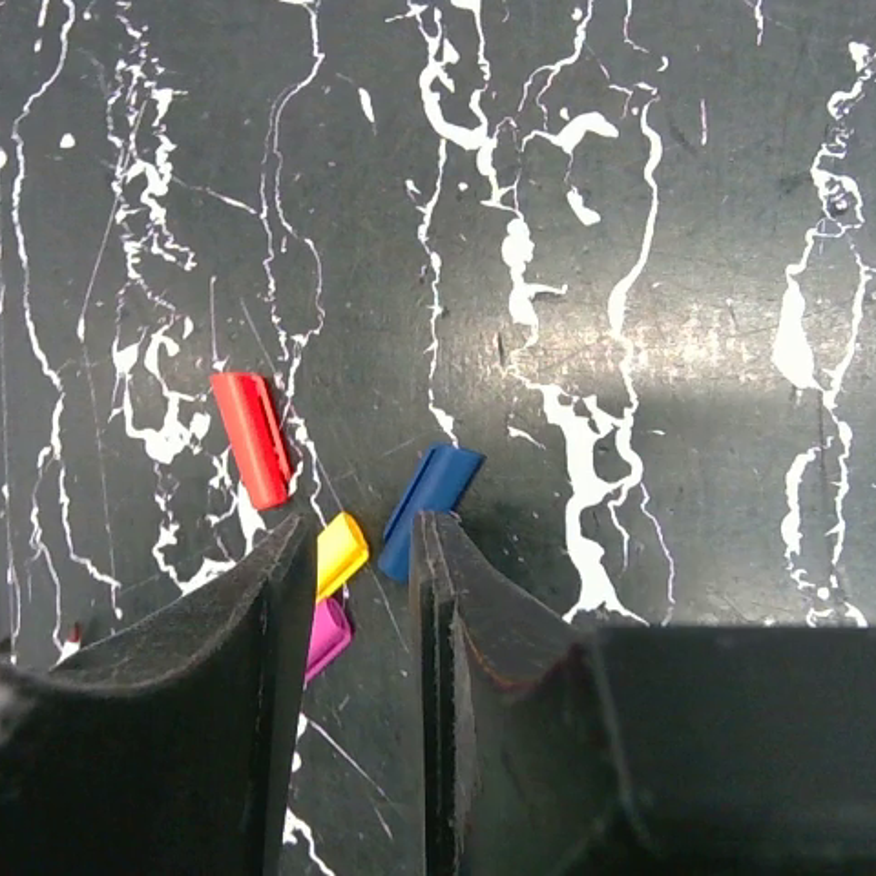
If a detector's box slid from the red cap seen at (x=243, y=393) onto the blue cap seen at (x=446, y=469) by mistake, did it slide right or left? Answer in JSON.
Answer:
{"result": "right"}
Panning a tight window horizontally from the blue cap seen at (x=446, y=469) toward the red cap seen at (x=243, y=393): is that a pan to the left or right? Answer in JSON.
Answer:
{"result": "left"}
